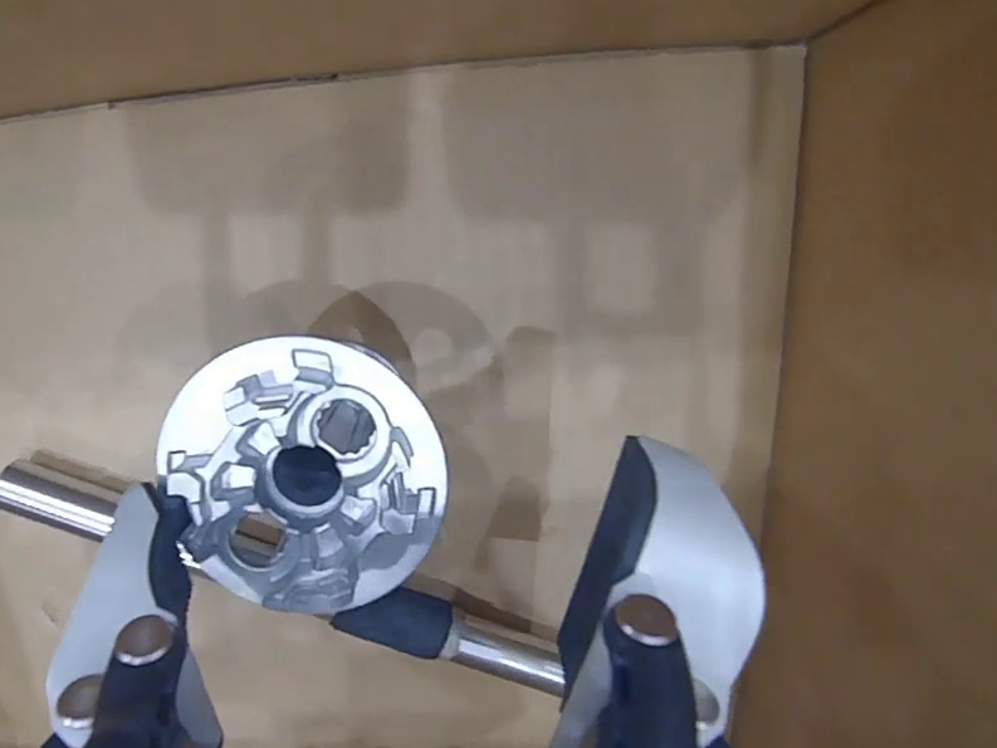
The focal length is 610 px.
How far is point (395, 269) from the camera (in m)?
0.157
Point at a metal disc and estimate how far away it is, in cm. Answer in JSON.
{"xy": [302, 484], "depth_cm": 12.6}
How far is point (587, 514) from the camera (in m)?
0.180
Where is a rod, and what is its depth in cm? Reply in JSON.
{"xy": [493, 651], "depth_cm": 18.3}
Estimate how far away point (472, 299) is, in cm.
16.0
